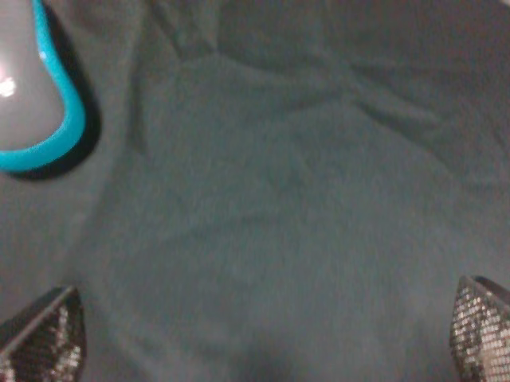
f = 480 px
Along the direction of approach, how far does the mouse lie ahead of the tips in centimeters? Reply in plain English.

I'd say 11.4 centimeters.

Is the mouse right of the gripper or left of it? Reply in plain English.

Confirmed: left.

